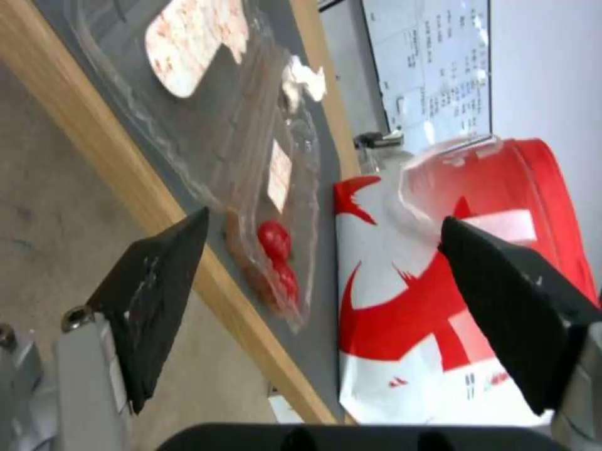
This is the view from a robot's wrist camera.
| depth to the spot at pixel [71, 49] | 12.9 cm |
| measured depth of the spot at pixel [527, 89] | 260.7 cm |
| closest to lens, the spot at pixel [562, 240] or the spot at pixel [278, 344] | the spot at pixel [278, 344] |
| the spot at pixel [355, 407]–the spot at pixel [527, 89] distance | 310.8 cm |
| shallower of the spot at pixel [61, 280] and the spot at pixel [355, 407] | the spot at pixel [355, 407] |
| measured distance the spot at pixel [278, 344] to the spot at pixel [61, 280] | 79.0 cm |
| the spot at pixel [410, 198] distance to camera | 39.6 cm |
